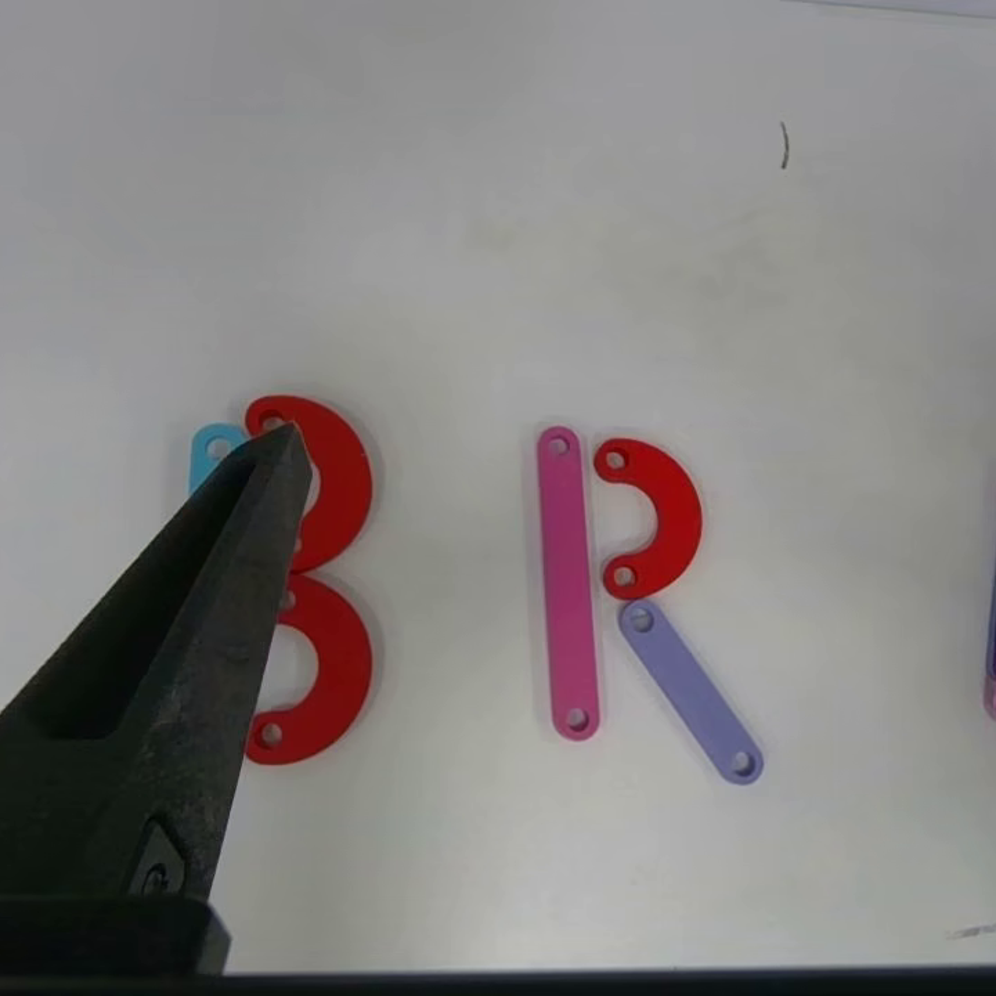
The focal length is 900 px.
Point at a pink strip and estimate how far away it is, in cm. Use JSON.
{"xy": [556, 447], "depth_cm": 38.2}
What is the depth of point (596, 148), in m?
0.425
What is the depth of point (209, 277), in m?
0.375
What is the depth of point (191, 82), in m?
0.396
